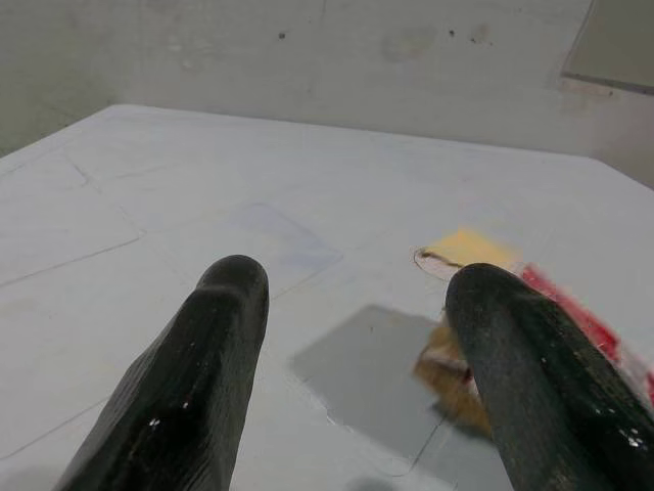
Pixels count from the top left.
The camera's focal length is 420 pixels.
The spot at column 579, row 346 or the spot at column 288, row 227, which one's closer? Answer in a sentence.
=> The closer one is the spot at column 579, row 346.
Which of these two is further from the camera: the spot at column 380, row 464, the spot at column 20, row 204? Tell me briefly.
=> Probably the spot at column 20, row 204.
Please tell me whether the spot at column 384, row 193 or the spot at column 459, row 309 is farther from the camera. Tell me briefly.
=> Looks like the spot at column 384, row 193.
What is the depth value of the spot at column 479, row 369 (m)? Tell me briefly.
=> Maybe 0.090 m.
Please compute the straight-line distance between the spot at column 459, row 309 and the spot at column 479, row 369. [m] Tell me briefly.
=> About 0.015 m.
